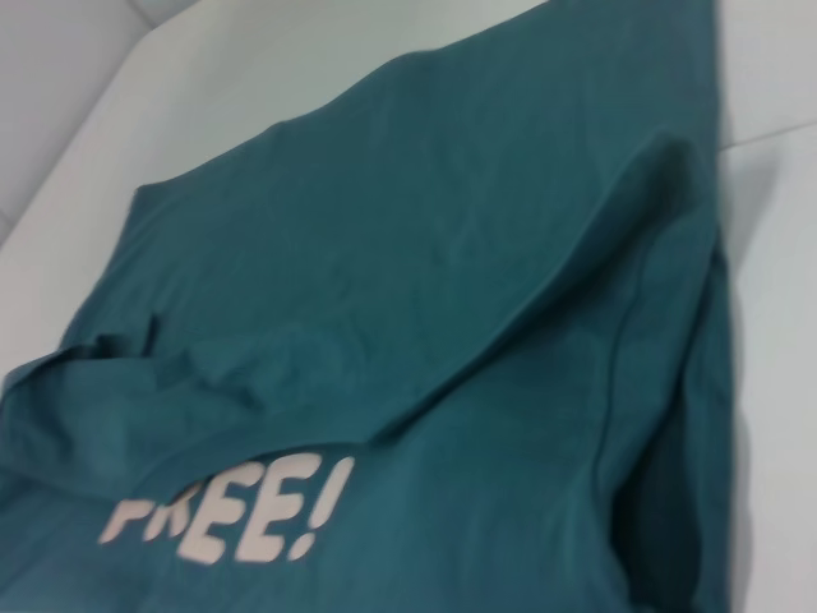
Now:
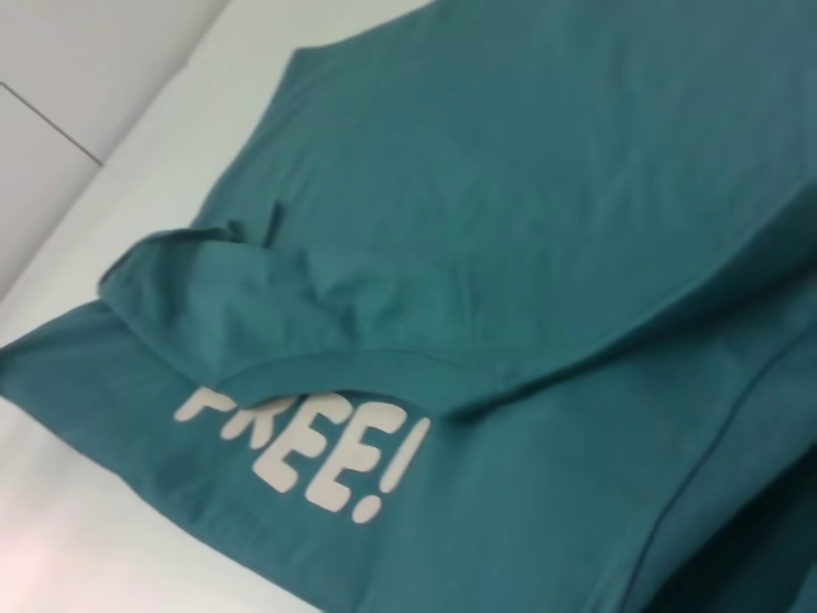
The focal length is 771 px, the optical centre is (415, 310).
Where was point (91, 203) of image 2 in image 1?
out of view
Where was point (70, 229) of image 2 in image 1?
out of view
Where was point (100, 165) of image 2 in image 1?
out of view
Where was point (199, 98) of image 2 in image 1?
out of view
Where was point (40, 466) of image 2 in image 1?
out of view
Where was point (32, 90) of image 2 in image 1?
out of view
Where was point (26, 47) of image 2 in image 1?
out of view
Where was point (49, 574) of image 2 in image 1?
out of view
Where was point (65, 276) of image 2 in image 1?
out of view
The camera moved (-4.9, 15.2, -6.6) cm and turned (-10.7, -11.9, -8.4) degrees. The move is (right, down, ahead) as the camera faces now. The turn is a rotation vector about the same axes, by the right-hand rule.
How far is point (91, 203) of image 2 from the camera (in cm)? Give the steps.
Match in image 1: out of view, so can't triangulate
Depth: about 87.5 cm
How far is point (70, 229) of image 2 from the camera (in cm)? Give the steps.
Match in image 1: out of view, so can't triangulate
Depth: about 86.4 cm
